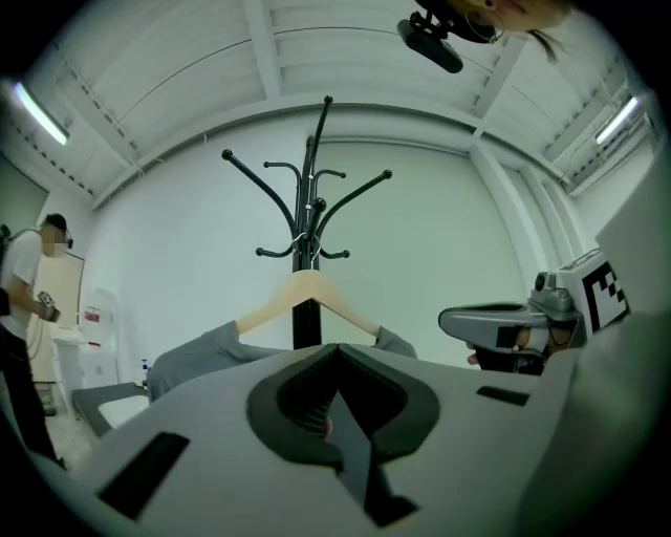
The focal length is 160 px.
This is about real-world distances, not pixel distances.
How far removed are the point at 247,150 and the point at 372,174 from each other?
993 millimetres

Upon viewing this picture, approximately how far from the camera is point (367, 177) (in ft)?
3.432

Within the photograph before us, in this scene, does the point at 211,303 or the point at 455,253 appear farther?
the point at 455,253

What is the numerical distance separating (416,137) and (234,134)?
5.580 feet

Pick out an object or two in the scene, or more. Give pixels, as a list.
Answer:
- person (26, 316)

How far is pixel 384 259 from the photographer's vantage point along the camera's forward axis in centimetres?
86.3

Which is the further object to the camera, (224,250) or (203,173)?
(203,173)

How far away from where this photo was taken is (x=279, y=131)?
102.8 cm

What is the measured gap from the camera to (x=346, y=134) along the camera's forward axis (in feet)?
3.812

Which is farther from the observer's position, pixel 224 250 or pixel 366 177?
pixel 366 177

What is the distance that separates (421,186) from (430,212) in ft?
0.809

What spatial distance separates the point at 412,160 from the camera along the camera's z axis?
44.35 inches

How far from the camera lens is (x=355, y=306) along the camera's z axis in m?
0.790

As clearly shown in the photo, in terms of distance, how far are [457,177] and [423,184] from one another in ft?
1.477

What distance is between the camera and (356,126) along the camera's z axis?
1.089m

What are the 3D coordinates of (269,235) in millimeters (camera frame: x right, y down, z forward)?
(-357, -168, 802)

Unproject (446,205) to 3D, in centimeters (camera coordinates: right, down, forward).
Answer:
(81.3, -46.0, 99.5)

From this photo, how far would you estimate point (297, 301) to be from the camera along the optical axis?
213mm
